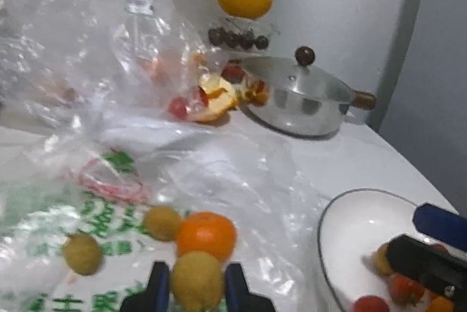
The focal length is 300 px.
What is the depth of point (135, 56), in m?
0.266
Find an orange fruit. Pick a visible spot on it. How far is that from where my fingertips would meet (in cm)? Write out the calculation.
Where the fingertips would meet: pixel (194, 275), depth ≈ 13.1 cm
Orange fruit: pixel (206, 231), depth ≈ 17.7 cm
Forward = object depth − fingertip depth = 17.7 − 13.1 = 4.6 cm
Right of the fingertips ≈ 0.7 cm
Down from the fingertips ≈ -1.5 cm
Distance = √(forward² + right² + down²) = √(4.6² + 0.7² + (-1.5)²) = 4.9 cm
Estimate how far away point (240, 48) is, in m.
0.457
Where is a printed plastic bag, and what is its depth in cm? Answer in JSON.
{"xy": [85, 26], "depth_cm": 23.1}
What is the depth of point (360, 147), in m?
0.371
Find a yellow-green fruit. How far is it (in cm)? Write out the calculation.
Location: (195, 277)
Opposite edges: (170, 282), (223, 282)
Size in pixels = 223 − 170 = 53 px
Physical size ≈ 2.1 cm
Depth = focal length × physical size / size in pixels = 300 × 2.1 / 53 = 11.9 cm
